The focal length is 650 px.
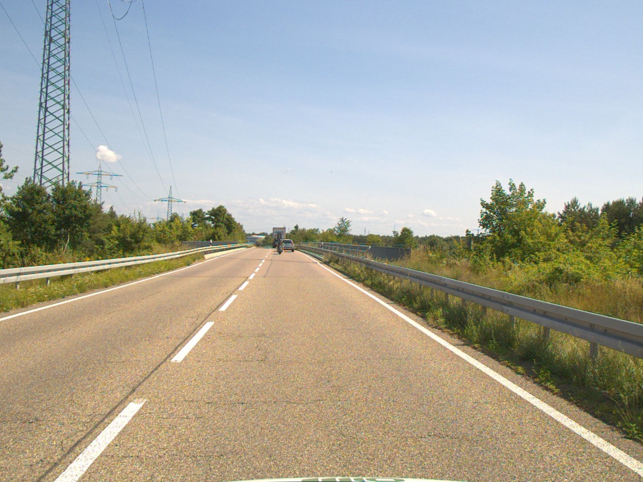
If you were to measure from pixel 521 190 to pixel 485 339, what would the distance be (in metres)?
21.7

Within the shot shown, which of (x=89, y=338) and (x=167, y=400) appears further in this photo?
(x=89, y=338)

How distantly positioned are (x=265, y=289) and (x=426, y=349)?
11456 millimetres

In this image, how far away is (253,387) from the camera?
23.0 ft

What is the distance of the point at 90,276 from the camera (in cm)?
2019

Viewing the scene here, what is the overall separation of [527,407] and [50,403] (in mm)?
4472

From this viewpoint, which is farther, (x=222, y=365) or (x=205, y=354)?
(x=205, y=354)

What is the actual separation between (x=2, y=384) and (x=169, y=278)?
1955 centimetres

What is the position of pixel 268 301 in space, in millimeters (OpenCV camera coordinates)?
(-1363, 1465, 16651)

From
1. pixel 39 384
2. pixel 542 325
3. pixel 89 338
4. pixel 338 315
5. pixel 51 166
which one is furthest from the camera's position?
pixel 51 166

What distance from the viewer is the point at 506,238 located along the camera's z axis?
27853 mm

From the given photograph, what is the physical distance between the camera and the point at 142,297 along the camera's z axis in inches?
690

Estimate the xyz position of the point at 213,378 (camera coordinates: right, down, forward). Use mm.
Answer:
(-1214, 1479, 7287)

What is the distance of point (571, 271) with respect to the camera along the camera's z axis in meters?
16.9

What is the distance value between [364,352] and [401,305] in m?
6.57

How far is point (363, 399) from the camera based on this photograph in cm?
634

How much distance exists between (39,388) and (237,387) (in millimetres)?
2042

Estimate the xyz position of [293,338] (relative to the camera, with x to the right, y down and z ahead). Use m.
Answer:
(-0.44, 1.47, 10.25)

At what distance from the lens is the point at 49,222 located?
3882 cm

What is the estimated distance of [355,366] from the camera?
26.3 ft

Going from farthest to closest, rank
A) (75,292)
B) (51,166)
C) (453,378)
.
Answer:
(51,166) > (75,292) > (453,378)

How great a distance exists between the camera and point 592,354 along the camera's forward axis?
728 centimetres

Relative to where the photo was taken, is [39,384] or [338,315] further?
[338,315]
